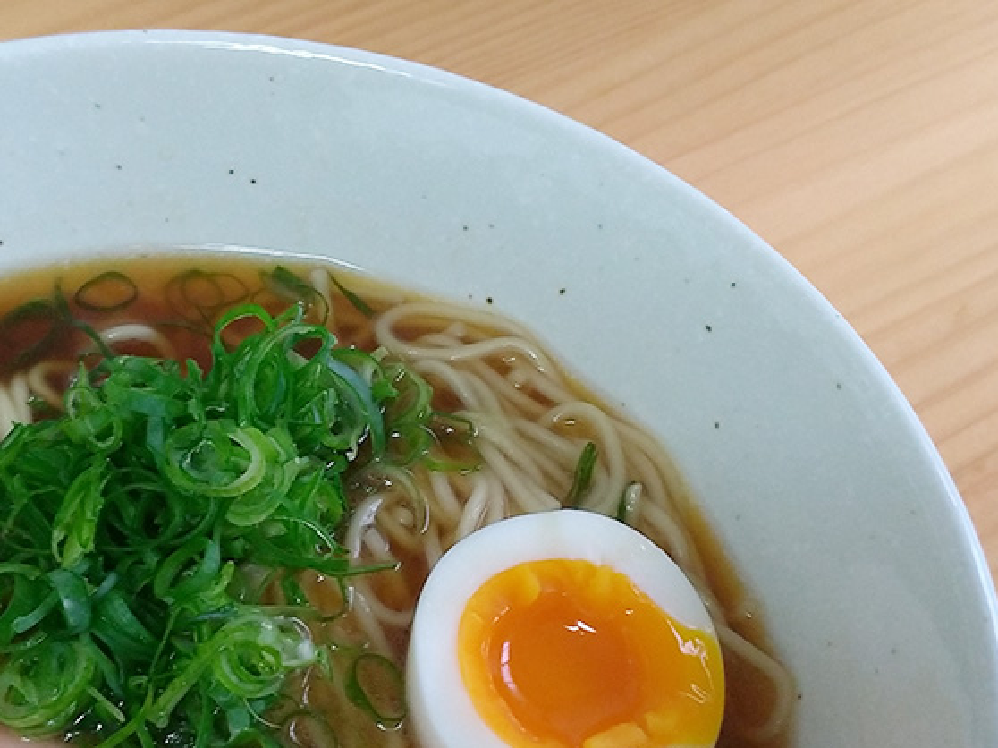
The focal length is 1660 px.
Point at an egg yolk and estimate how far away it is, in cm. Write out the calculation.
Location: (587, 668)
Edges: (460, 621), (721, 716)
Apparent span = √((721 - 460)² + (716 - 621)²) = 278 px
True span ≈ 4.0 cm
Depth = focal length × true span / apparent span = 1660 × 4.0 / 278 = 23.9 cm
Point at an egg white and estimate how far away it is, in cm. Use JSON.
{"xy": [467, 729], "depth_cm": 23.3}
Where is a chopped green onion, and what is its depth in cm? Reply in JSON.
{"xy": [163, 553], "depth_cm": 23.6}
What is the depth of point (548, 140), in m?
0.26
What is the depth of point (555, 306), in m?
0.28
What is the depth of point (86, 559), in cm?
23.2
